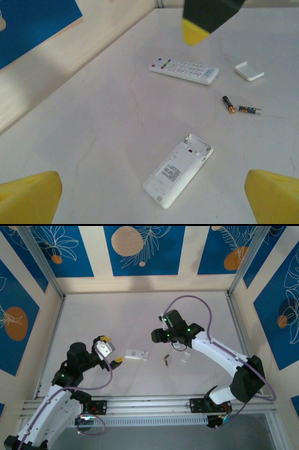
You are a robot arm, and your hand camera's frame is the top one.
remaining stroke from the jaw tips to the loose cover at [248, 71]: 347 mm.
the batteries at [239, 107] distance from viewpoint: 353 mm.
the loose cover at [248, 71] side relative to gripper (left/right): Right.
